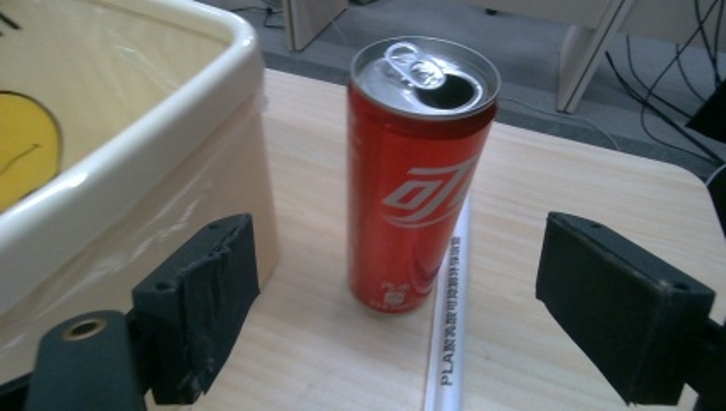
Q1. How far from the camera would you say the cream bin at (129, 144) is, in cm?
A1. 10.5 cm

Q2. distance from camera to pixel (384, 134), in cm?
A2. 13.0 cm

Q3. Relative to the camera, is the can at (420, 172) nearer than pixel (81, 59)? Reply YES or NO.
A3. YES

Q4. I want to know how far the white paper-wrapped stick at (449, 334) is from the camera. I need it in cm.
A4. 21.8 cm

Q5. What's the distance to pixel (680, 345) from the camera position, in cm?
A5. 6.3 cm

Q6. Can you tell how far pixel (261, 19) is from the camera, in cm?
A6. 183.9 cm

